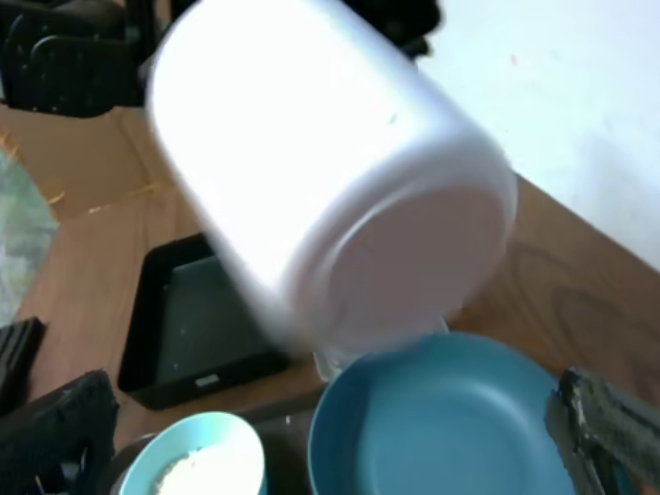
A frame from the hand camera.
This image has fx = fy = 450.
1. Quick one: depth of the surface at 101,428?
8.9 cm
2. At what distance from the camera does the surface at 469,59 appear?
72.6 cm
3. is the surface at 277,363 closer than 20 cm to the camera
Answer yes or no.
no
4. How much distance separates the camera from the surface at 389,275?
9.6 cm
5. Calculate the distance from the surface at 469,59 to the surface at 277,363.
57.4 cm
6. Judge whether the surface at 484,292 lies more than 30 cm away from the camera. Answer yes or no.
yes
